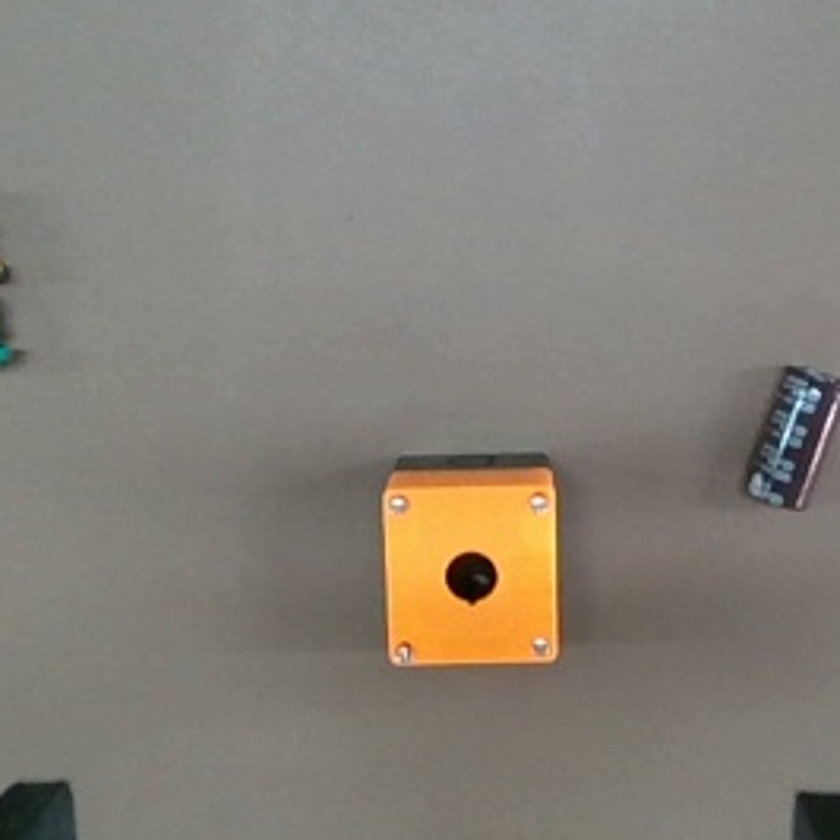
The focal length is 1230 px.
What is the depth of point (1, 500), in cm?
57.0
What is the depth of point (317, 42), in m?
0.537
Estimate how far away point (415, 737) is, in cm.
59.4
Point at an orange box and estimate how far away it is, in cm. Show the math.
Position in the image: (472, 522)
Opposite edges: (386, 560), (554, 560)
Apparent span = 554 − 386 = 168 px
Real span ≈ 7.0 cm
Distance = focal length × real span / apparent span = 1230 × 7.0 / 168 = 51.2 cm
